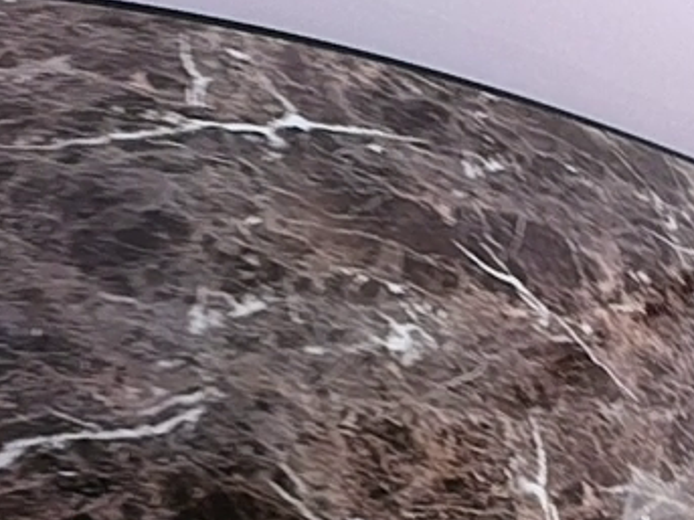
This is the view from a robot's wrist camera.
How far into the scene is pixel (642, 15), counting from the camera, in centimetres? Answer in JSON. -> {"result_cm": 56.5}
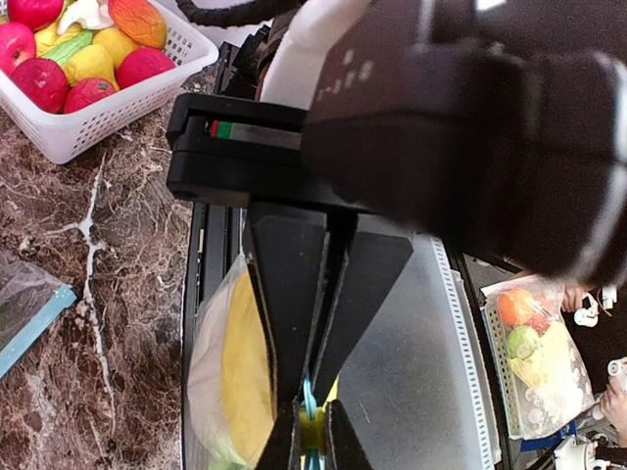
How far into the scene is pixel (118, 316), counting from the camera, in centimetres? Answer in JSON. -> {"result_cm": 26.2}
